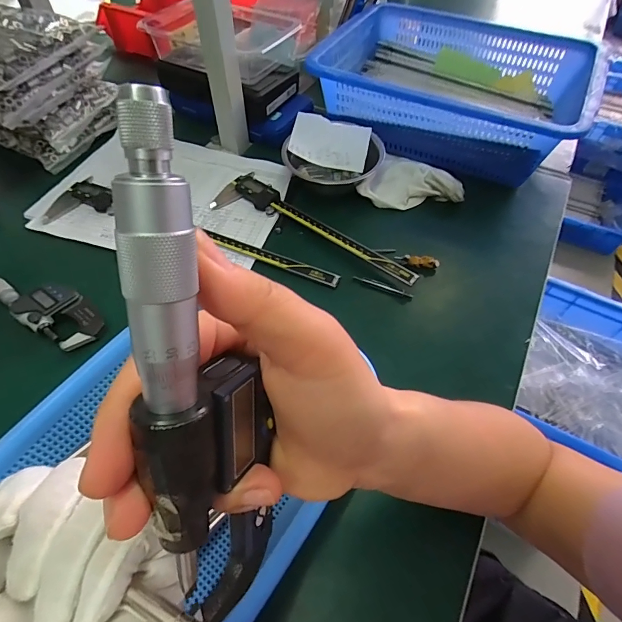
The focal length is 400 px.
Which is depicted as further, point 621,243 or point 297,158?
point 621,243

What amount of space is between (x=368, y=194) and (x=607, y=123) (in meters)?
1.14

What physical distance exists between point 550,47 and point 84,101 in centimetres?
64.9

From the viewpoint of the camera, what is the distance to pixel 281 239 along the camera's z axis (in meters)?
0.49

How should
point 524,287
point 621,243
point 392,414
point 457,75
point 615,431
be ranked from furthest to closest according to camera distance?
point 621,243 → point 615,431 → point 457,75 → point 524,287 → point 392,414

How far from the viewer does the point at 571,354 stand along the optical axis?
657 millimetres

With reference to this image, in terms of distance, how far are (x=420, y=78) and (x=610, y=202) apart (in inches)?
42.27

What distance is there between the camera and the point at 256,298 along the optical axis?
0.11 m

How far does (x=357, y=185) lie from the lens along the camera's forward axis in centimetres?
49.6

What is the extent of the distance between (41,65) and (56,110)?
0.06m

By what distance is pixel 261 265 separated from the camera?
0.47m

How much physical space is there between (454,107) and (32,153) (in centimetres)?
55.7

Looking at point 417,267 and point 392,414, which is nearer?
point 392,414

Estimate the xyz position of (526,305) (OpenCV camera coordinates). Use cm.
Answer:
(22.7, -0.6, 41.9)

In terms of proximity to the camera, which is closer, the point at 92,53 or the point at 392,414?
the point at 392,414

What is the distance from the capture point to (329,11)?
2.064 ft

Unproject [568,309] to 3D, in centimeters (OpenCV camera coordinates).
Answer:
(47.2, -0.2, 73.2)

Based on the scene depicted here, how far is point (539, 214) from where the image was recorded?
0.49 m

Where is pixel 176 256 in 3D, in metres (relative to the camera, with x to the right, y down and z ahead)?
(-0.033, -0.013, 0.097)

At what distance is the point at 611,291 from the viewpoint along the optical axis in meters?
1.29

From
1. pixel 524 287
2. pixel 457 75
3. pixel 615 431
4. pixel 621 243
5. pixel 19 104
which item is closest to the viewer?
pixel 524 287

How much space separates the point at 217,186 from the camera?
52.6cm

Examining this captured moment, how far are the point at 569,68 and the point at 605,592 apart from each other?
0.61 m
